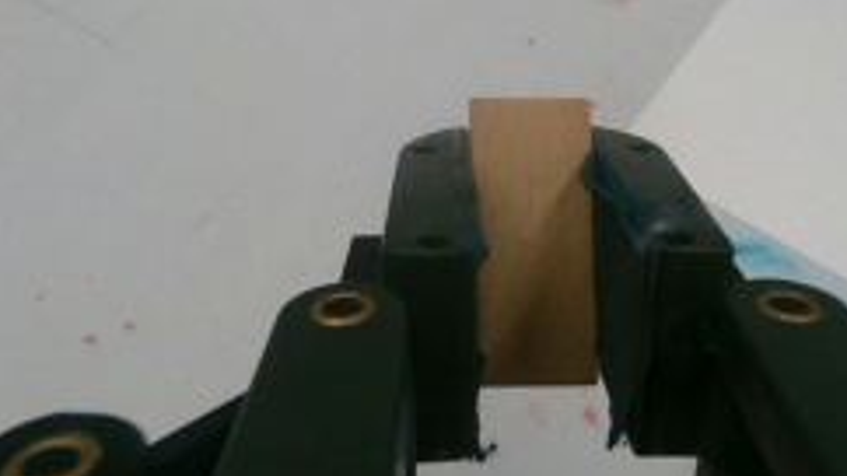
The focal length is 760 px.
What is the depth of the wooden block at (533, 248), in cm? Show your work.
Real span: about 3.9 cm
Opposite edges: (529, 98), (537, 381)
Apparent span = sqrt((537 - 529)^2 + (381 - 98)^2) = 283 px
Depth = focal length * real span / apparent span = 760 * 3.9 / 283 = 10.5 cm
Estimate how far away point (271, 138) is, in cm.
24.8
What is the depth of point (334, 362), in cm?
7.0
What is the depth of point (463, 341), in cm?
8.4
